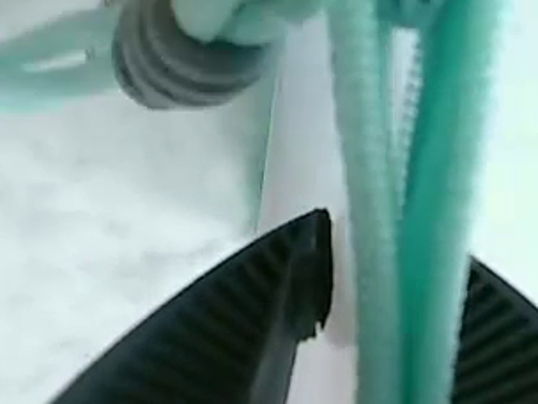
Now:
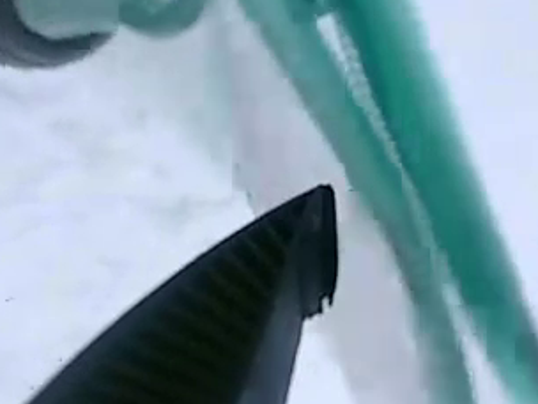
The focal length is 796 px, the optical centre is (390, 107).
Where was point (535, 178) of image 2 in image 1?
out of view
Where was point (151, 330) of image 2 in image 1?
on the gripper
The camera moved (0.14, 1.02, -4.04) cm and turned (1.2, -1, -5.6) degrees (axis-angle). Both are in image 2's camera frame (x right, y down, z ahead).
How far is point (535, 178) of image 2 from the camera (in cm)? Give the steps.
Same point in image 1: out of view, so can't triangulate
Estimated depth ≈ 42.4 cm
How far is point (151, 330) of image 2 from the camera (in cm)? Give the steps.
Same point in image 1: it moves with the camera, so can't triangulate
Estimated depth ≈ 9.7 cm
